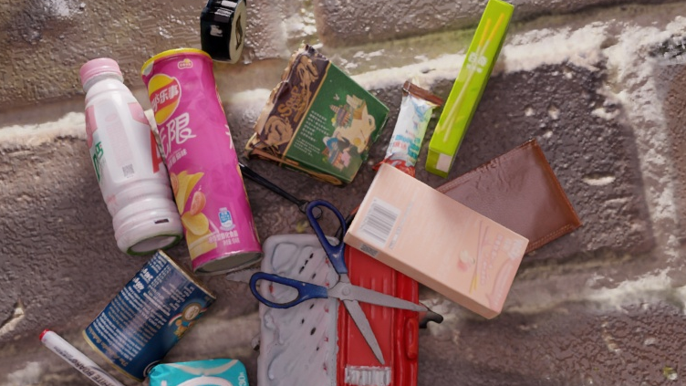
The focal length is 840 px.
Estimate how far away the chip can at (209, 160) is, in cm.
80.8
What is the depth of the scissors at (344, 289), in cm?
78.1
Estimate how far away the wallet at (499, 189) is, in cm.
82.2
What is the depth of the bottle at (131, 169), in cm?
83.1
